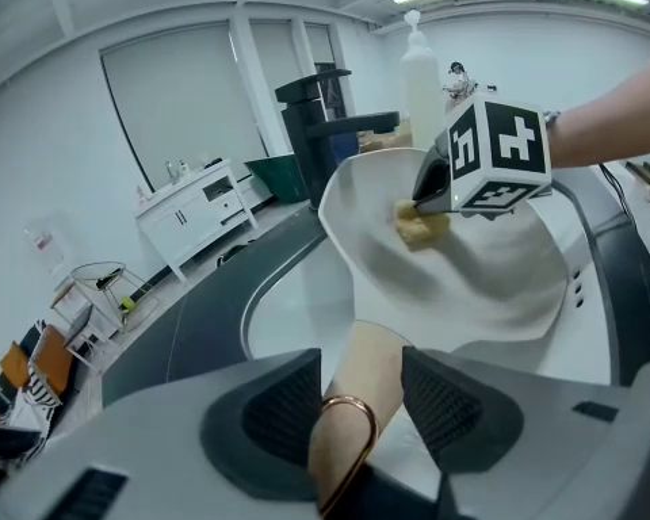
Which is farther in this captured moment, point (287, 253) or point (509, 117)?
point (287, 253)

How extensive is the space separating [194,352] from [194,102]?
9.829ft

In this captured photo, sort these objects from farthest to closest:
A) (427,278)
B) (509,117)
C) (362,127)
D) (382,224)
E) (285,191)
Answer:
(285,191), (382,224), (427,278), (362,127), (509,117)

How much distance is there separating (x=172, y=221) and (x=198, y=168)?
801mm

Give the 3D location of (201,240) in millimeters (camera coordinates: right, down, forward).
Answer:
(-1270, -188, 1976)

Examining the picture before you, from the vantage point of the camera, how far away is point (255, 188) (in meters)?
2.668

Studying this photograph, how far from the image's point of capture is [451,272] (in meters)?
0.235

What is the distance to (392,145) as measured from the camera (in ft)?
7.789

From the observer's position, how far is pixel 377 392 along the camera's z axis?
0.311 feet

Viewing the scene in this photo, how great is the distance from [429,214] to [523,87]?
4587mm

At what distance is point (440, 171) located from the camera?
0.225m

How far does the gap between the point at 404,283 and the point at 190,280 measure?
7.198 feet

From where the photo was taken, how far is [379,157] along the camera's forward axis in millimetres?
276

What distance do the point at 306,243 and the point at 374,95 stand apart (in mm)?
4744

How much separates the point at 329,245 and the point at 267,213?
2.551 m

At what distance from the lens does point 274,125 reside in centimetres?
253.1

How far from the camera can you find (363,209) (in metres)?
0.286

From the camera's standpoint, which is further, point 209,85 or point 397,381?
point 209,85

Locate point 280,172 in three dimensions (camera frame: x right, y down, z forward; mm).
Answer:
(-526, -996, 2244)

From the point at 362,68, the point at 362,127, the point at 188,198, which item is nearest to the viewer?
the point at 362,127

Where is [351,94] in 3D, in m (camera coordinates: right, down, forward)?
(0.386, -3.089, 3.113)

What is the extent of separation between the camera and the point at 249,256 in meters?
0.274

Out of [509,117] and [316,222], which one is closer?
[509,117]
